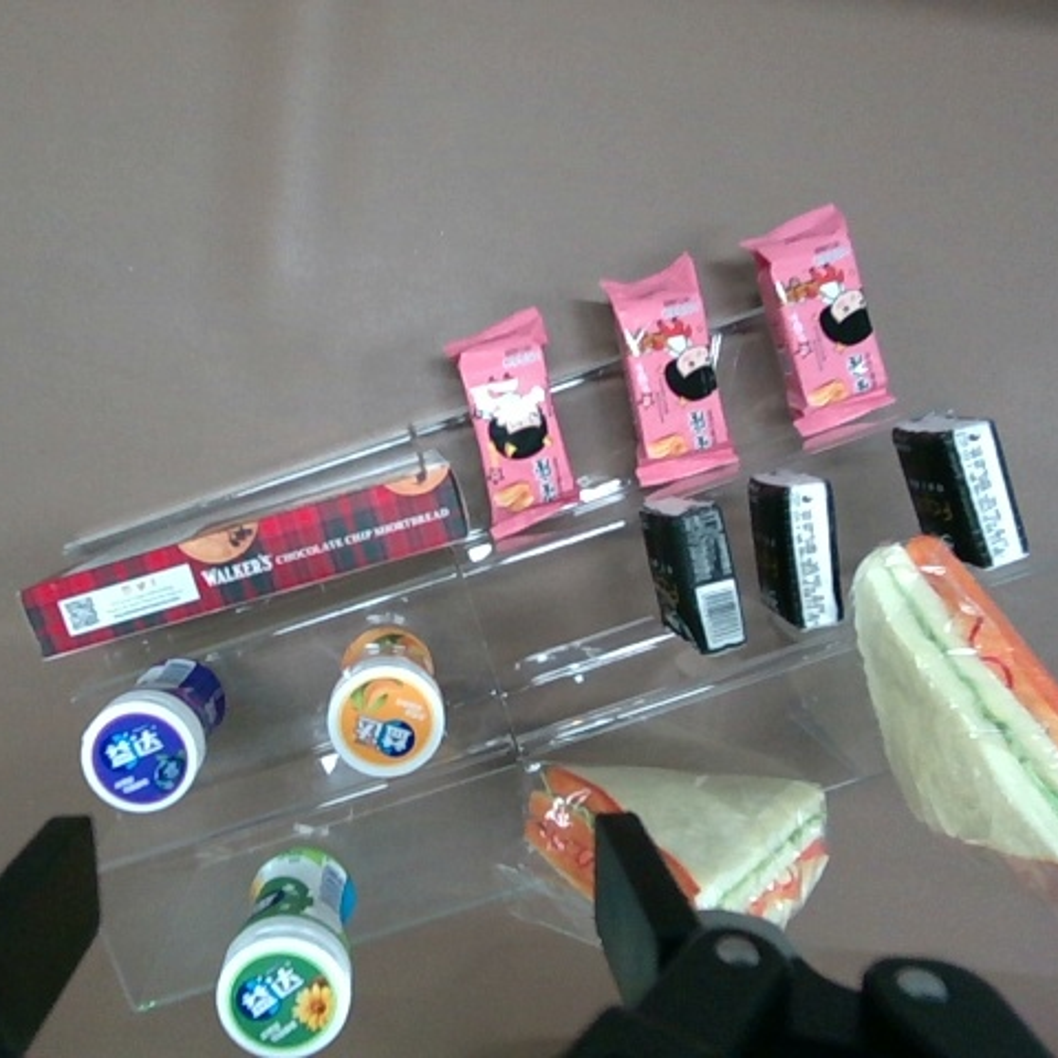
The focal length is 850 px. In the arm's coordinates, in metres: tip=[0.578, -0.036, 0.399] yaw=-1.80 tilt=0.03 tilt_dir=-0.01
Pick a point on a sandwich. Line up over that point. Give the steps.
Sandwich: at (975, 704)
Where the gripper would land: (399, 553)
Gap right in the image ~ 0.244 m
Gap up in the image ~ -0.044 m
Image right, in the arm's axes = (cos(yaw), sin(yaw)) = (cos(-1.80), sin(-1.80)) = (-0.227, -0.974)
Image up, in the arm's axes = (-sin(yaw), cos(yaw)) = (0.974, -0.227)
Move = gap right * image right + gap up * image up = 0.244 * (-0.227, -0.974) + (-0.044) * (0.974, -0.227) = (-0.098, -0.228) m
New position = tip + move = (0.578, -0.036) + (-0.098, -0.228) = (0.480, -0.264) m
Distance to move = sqrt((-0.098)**2 + (-0.228)**2) = 0.248 m
Lined up before the move (within 0.02 m)? 0.248 >= 0.02, so no
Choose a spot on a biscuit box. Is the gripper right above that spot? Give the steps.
Biscuit box: at (254, 571)
Where the gripper would land: (399, 553)
Gap right in the image ~ -0.073 m
Gap up in the image ~ 0.006 m (measured in the arm's xy plane; from this camera angle, the point appears below the landing spot)
Image right, in the arm's axes = (cos(yaw), sin(yaw)) = (cos(-1.80), sin(-1.80)) = (-0.227, -0.974)
Image up, in the arm's axes = (-sin(yaw), cos(yaw)) = (0.974, -0.227)
Move = gap right * image right + gap up * image up = -0.073 * (-0.227, -0.974) + 0.006 * (0.974, -0.227) = (0.022, 0.070) m
New position = tip + move = (0.578, -0.036) + (0.022, 0.070) = (0.600, 0.034) m
Distance to move = sqrt(0.022**2 + 0.070**2) = 0.073 m
Lined up (within 0.02 m)? 0.073 >= 0.02, so no
